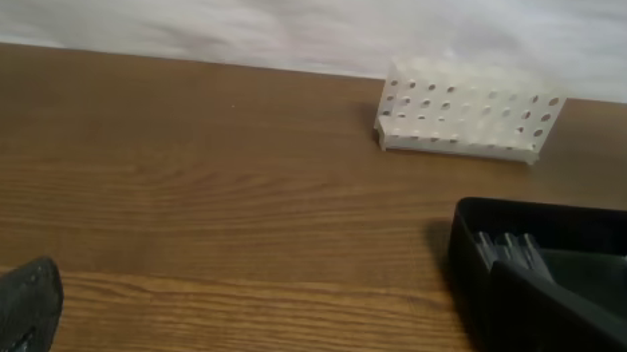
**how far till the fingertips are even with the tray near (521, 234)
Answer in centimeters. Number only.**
21.4

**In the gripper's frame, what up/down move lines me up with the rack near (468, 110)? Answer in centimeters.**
down 11.5

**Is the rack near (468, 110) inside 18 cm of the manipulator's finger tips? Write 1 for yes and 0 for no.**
0

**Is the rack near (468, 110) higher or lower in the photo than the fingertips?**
higher

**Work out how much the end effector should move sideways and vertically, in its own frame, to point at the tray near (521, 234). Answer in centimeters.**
right 20.2, down 16.5

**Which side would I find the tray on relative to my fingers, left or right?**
right

